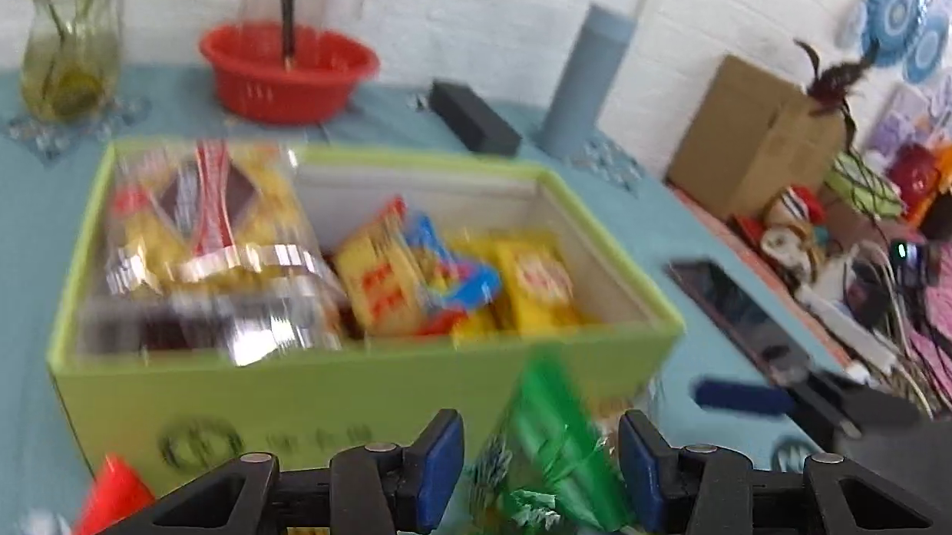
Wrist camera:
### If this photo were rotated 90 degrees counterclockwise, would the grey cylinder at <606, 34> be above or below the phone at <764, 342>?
below

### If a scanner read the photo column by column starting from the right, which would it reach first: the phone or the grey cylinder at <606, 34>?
the phone

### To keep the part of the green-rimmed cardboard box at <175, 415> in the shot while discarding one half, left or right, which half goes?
right

